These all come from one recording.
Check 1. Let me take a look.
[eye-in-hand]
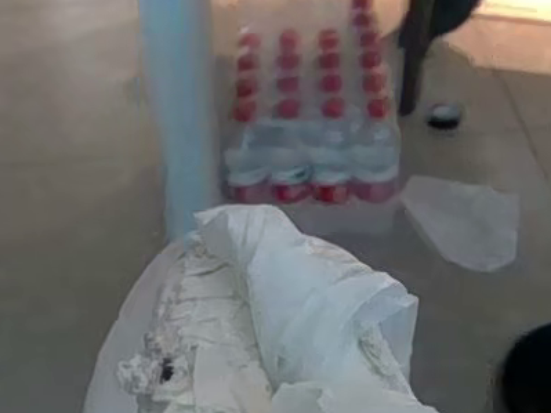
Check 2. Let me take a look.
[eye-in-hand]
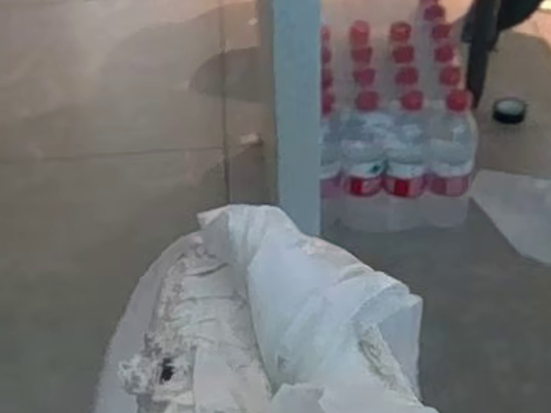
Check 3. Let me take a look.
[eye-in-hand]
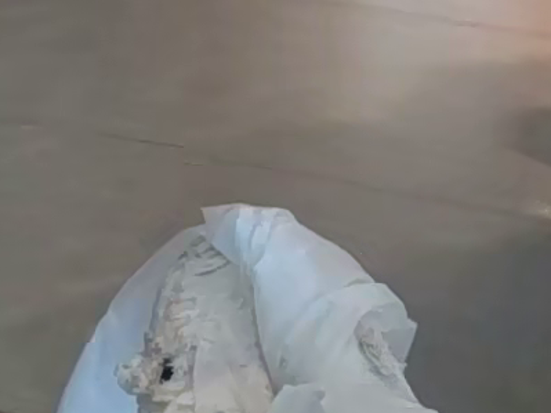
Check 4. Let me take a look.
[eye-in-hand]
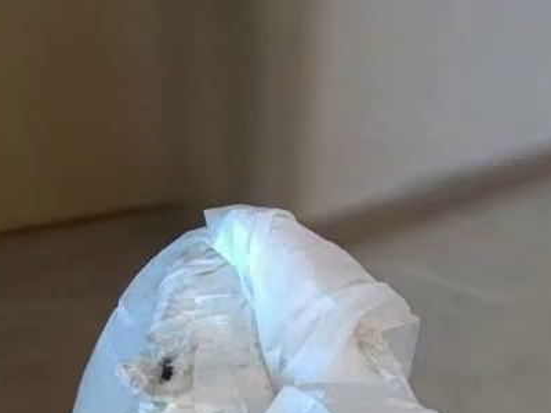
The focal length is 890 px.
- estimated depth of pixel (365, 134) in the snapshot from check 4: 1.27 meters
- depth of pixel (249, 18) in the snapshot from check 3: 1.93 meters
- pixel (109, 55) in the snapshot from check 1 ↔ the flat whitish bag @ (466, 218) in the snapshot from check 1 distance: 0.82 meters
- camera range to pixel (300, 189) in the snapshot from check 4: 1.26 meters
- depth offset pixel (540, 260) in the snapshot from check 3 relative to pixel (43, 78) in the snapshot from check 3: -0.38 meters
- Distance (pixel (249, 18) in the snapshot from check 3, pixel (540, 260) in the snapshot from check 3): 0.87 meters
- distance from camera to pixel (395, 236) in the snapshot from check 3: 1.37 meters
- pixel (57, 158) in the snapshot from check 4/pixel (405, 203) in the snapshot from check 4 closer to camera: pixel (57, 158) in the snapshot from check 4
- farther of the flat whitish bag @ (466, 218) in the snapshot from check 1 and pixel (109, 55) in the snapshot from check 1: pixel (109, 55) in the snapshot from check 1
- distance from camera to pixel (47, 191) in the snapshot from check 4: 1.27 meters
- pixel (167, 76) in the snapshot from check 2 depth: 1.72 meters
